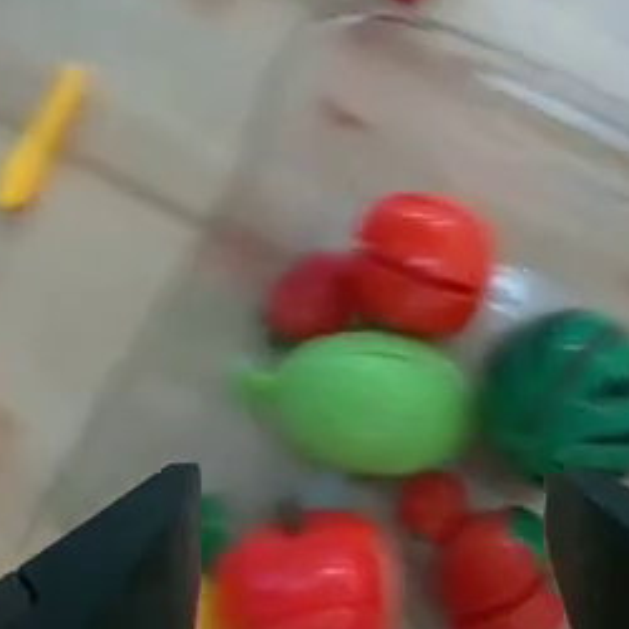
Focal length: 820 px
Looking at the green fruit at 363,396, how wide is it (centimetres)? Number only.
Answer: 4.5
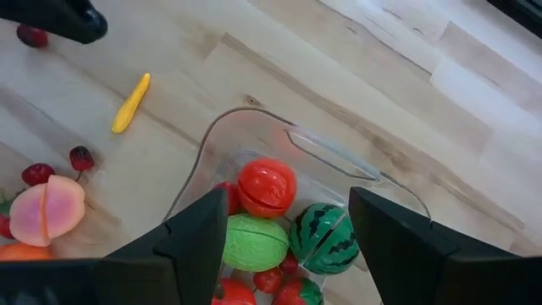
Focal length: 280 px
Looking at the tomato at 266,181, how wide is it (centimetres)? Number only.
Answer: 5.2
